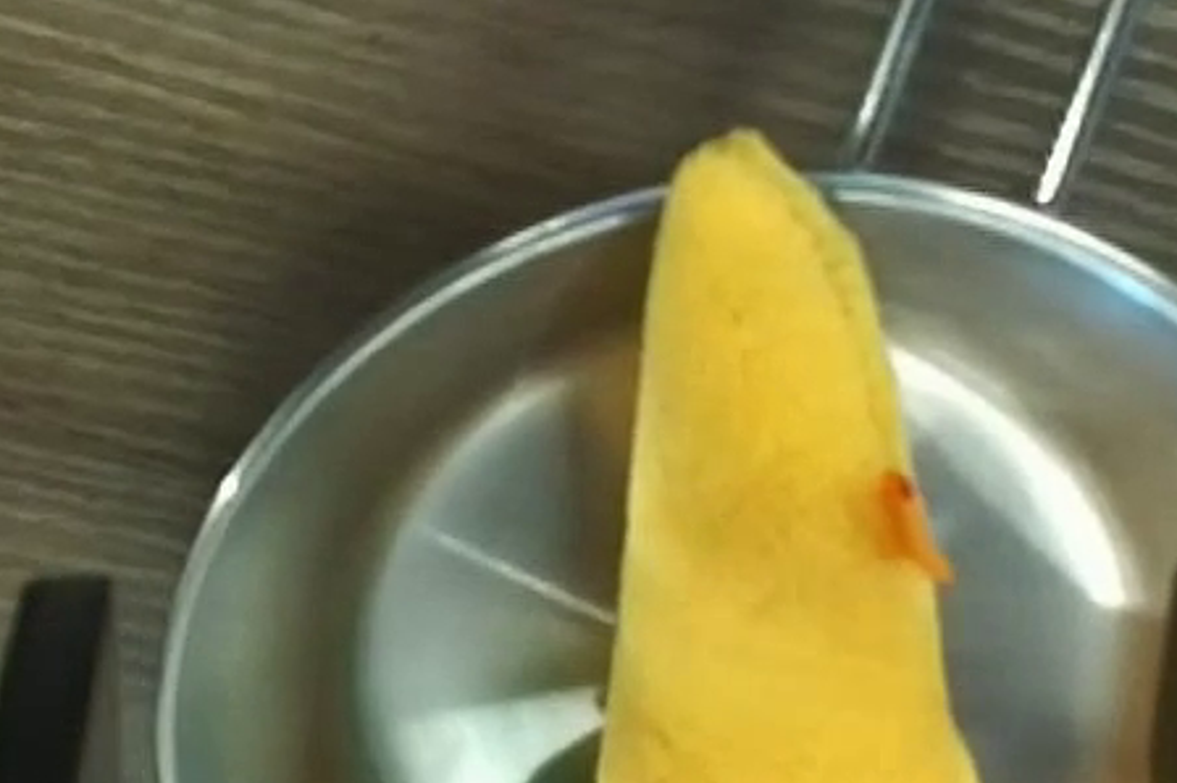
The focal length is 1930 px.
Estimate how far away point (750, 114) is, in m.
0.232
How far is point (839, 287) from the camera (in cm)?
19.7
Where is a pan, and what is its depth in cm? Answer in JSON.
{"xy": [313, 584], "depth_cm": 23.4}
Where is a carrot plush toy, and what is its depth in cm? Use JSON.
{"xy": [784, 624], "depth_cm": 20.2}
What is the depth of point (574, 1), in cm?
22.7
